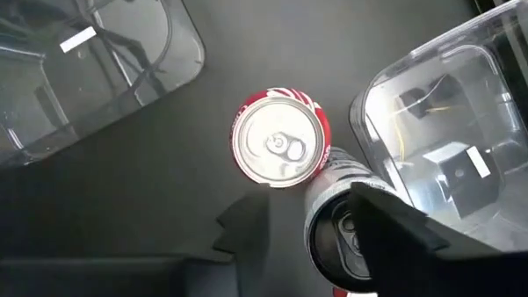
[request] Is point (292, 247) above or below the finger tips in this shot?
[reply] below
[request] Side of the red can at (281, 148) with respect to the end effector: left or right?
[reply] left
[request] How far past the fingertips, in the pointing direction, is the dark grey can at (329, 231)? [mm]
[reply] ~19 mm
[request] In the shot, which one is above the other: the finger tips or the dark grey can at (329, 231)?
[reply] the finger tips
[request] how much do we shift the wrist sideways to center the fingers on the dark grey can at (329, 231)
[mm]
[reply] right by 13 mm
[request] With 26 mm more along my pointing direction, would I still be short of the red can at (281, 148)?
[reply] yep
